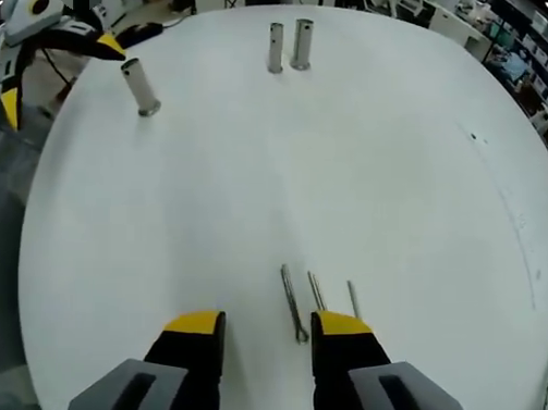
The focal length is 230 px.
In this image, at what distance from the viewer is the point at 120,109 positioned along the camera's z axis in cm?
21.4

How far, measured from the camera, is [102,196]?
0.163 meters

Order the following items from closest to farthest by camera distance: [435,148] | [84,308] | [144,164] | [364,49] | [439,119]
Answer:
[84,308], [144,164], [435,148], [439,119], [364,49]

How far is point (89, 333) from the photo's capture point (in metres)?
0.111

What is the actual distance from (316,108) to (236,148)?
3.65 inches

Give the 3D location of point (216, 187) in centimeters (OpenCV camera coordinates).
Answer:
(-4.3, -1.3, 16.9)

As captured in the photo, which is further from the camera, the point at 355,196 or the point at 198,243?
the point at 355,196

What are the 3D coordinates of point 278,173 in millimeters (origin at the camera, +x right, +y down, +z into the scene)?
(3, -24, 177)

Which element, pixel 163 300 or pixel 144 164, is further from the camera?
pixel 144 164

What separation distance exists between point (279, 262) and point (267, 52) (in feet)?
0.898

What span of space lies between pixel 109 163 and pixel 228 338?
0.187m

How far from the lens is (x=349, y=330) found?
0.087m

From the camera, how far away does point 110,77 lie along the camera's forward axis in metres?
0.254

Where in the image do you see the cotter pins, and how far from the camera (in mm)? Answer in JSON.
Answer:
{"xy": [316, 295], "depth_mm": 138}

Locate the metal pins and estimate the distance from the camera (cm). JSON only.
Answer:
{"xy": [275, 46], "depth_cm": 20.9}

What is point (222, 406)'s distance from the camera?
0.101 meters

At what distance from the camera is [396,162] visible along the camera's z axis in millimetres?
189

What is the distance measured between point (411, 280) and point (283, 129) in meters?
0.162

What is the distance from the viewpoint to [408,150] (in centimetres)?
19.7
